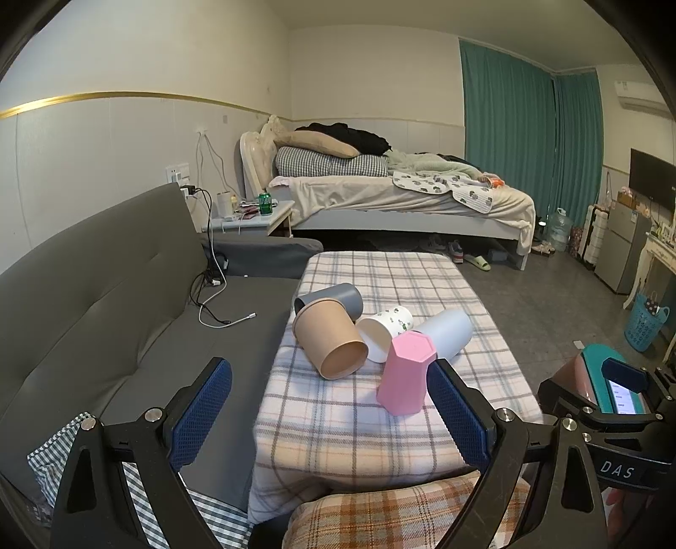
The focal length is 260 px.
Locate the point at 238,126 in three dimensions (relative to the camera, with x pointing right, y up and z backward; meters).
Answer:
(-0.621, 1.130, -1.470)

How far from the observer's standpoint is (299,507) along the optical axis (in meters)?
0.211

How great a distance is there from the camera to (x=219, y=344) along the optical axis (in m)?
0.712

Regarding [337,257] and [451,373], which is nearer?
[451,373]

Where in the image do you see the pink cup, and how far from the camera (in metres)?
(406, 374), 0.263 metres

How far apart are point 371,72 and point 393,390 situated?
336.2 cm

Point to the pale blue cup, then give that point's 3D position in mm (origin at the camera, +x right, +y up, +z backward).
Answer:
(448,332), at (169, -61, -335)

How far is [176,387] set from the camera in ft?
1.859

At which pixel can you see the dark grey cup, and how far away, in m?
[348, 298], 0.430 m

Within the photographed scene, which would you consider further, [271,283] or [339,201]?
[339,201]

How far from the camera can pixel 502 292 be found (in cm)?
142.8

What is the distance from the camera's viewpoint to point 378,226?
1689mm

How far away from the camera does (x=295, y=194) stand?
1652 millimetres

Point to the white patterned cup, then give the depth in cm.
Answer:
(385, 332), 35.2 cm

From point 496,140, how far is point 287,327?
11.705 feet

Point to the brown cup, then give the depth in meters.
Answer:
(332, 344), 0.321 meters

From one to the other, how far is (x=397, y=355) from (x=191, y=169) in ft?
4.275

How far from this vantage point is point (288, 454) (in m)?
0.254

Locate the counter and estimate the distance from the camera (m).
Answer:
(380, 439), 0.266 m

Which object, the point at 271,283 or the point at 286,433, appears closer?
the point at 286,433

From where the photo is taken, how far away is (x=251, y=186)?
1630mm

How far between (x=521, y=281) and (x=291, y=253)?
167.4 centimetres

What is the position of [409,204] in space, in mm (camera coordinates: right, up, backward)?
(535, 557, -1588)
